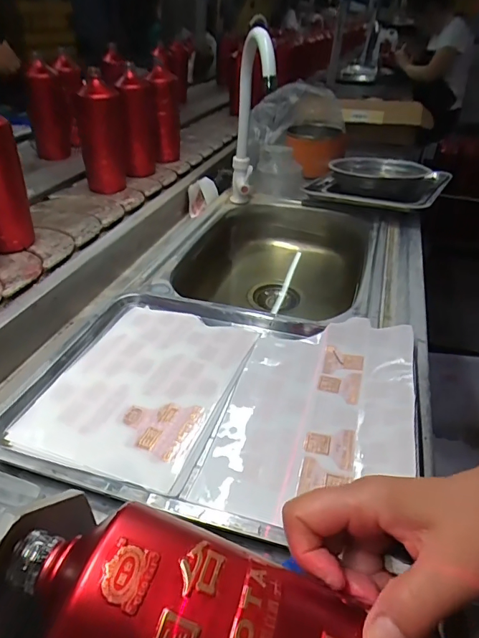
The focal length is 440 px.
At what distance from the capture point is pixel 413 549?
21.0cm

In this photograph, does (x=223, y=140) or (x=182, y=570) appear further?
(x=223, y=140)

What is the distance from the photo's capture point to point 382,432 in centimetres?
40.9

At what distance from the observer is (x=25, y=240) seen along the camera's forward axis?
2.186ft

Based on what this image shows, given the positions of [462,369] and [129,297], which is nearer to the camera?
[129,297]

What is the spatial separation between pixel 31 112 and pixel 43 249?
0.529 metres

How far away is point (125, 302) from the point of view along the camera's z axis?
579mm

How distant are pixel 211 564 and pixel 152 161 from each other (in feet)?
3.047

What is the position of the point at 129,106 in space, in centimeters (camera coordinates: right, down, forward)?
(-21.8, -42.0, 86.0)

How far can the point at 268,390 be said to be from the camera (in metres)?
0.465

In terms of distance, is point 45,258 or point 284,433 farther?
point 45,258

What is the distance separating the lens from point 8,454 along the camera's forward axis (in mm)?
373

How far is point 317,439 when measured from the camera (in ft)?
1.344

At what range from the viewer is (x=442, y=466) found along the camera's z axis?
129.4 cm

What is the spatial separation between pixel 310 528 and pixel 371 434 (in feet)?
0.674

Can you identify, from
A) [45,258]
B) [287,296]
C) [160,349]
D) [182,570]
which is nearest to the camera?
[182,570]

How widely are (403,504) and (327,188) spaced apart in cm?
79.8

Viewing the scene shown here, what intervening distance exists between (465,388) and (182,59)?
1.336m

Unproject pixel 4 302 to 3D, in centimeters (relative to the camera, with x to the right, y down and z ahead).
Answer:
(-29.7, -2.1, 55.1)

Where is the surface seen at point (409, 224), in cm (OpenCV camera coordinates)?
(32.8, -18.2, 83.9)

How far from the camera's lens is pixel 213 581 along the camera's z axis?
0.187 meters

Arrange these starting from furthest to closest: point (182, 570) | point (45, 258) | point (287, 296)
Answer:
point (287, 296), point (45, 258), point (182, 570)

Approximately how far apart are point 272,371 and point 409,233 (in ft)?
1.568
